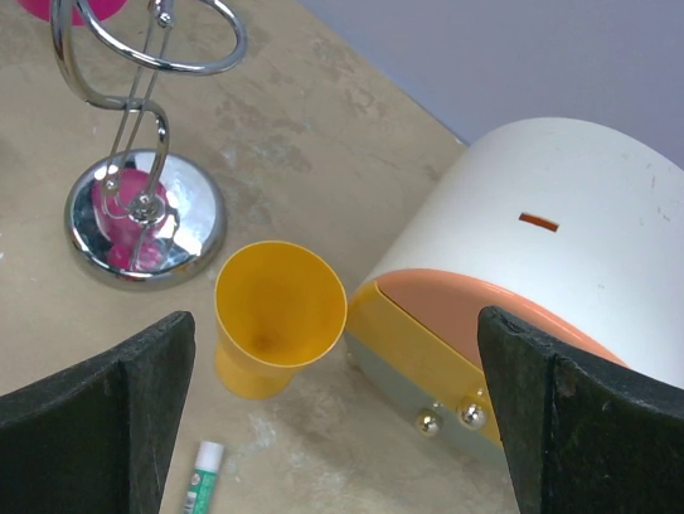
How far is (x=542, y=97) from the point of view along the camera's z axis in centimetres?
55.3

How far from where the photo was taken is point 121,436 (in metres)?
0.10

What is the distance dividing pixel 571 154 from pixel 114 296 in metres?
0.39

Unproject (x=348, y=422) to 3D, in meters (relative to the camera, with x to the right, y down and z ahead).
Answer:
(0.006, 0.153, 0.455)

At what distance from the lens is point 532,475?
108 mm

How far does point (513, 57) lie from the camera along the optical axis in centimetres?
54.4

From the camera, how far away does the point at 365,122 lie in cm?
60.5

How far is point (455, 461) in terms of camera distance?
1.529ft

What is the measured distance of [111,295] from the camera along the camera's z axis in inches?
17.55

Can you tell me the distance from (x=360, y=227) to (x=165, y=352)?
1.401ft

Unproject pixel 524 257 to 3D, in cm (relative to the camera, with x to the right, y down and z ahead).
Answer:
(10.1, 0.0, 27.4)

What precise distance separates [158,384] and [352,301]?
245 mm

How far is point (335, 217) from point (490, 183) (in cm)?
23.7

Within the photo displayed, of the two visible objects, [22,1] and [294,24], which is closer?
[22,1]

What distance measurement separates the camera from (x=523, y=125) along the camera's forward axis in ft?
1.20

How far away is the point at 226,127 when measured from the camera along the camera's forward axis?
1.803ft

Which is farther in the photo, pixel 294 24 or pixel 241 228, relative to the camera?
pixel 294 24

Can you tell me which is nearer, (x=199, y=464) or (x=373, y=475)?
(x=199, y=464)

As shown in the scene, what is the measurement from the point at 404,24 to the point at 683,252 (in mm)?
429

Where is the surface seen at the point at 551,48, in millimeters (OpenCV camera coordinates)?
(217, -216, 514)

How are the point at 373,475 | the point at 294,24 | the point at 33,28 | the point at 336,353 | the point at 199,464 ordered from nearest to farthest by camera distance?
the point at 199,464 → the point at 373,475 → the point at 336,353 → the point at 33,28 → the point at 294,24

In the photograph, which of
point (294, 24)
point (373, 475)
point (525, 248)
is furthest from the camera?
point (294, 24)

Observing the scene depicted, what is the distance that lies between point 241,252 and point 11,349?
0.24 m
